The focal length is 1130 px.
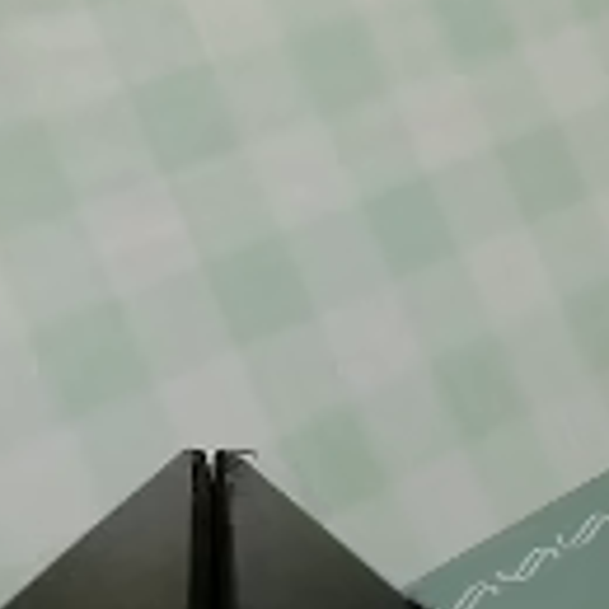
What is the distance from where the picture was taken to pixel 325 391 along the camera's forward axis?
1.540 feet

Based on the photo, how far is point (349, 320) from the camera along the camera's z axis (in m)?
0.480

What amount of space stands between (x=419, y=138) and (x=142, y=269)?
0.480 feet

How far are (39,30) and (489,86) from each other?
0.691ft

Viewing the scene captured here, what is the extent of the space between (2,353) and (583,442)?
0.859ft

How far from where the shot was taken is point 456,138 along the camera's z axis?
1.709 ft

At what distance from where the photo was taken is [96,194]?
44.6 centimetres

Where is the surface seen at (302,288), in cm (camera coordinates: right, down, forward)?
(-0.1, -0.7, 47.4)

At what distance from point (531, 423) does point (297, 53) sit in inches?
7.62

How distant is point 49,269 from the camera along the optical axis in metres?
0.432

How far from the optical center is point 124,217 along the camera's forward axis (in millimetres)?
449

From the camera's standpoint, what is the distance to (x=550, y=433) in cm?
51.0

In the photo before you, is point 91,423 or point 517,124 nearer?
point 91,423

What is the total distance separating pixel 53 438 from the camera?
0.420m

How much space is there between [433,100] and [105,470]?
0.227m

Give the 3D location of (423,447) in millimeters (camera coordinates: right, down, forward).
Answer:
(51, 61, 482)

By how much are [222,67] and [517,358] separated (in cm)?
18.3

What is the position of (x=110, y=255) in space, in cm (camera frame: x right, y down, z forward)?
(-7.7, -2.0, 44.3)

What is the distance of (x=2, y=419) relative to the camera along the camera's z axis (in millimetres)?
414

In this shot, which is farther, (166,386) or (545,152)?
(545,152)
